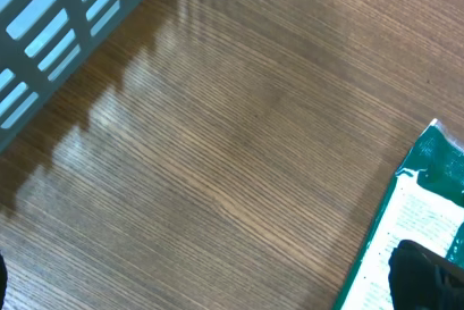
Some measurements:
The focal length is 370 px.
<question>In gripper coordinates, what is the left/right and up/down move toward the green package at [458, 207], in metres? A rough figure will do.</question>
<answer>Right: 0.18 m, down: 0.09 m</answer>
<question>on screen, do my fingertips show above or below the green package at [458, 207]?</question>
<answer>Below</answer>
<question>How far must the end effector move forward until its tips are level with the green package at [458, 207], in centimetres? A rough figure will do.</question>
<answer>14 cm</answer>
